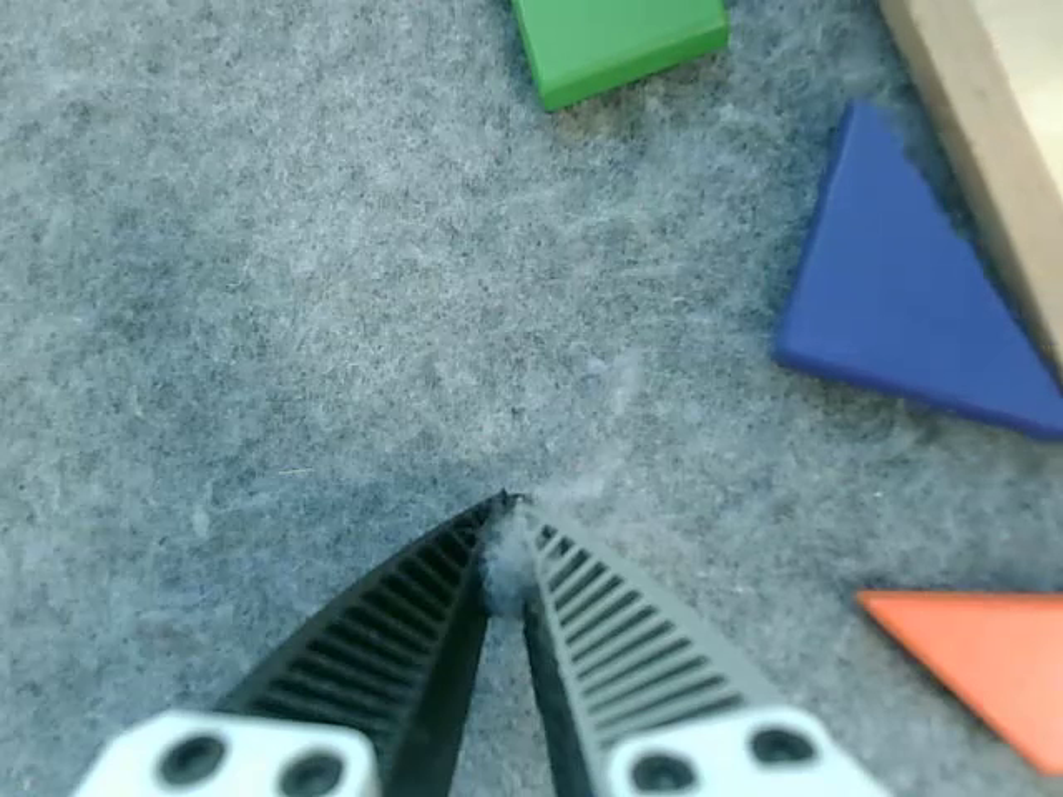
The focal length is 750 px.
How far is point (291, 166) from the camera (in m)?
0.150
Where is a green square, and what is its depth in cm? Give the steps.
Pixel: (588, 48)
Edge pixels: (527, 54), (703, 54)
Apparent size = 703 − 527 = 176 px
Physical size ≈ 3.1 cm
Distance = focal length × physical size / apparent size = 750 × 3.1 / 176 = 13.2 cm
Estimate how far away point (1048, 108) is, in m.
0.123
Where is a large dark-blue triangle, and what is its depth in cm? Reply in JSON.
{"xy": [894, 311], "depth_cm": 11.8}
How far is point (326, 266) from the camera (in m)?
0.146
